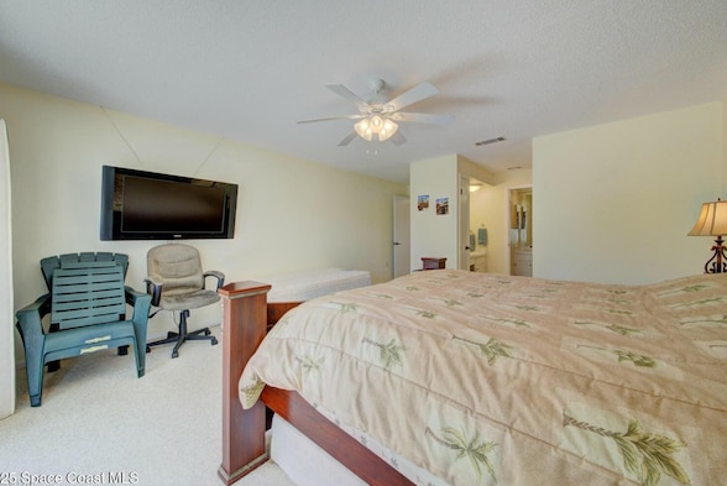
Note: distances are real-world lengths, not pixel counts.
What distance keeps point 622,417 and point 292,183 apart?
434 centimetres

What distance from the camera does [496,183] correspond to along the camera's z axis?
552 centimetres

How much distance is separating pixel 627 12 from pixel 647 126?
6.68ft

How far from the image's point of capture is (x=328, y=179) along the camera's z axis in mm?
4929

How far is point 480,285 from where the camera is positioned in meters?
1.90

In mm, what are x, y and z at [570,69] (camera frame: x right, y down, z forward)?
(1573, -1314, 2057)

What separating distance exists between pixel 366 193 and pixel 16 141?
14.7ft

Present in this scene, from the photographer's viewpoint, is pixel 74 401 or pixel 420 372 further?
pixel 74 401

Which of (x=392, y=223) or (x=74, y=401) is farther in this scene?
(x=392, y=223)

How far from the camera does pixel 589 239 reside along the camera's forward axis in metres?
3.24

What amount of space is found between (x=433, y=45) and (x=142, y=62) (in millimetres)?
2092

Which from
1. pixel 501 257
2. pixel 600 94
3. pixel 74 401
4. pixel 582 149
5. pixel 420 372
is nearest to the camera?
pixel 420 372

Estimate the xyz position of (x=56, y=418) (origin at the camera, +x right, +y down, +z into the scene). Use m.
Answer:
(-1.94, 1.11, 1.79)

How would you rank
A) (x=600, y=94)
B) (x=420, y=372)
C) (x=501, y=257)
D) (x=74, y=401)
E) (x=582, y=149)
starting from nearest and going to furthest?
(x=420, y=372), (x=74, y=401), (x=600, y=94), (x=582, y=149), (x=501, y=257)

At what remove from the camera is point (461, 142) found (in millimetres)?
3690

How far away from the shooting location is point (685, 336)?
0.90m

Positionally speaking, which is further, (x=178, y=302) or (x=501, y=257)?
(x=501, y=257)

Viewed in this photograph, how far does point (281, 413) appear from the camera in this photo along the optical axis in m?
1.29

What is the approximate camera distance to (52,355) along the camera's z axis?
1980 mm

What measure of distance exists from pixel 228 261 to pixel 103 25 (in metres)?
2.53

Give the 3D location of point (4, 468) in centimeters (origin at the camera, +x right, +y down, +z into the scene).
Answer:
(-180, 113, 143)

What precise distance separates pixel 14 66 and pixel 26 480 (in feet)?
9.05

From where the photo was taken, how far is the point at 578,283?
1.99 m
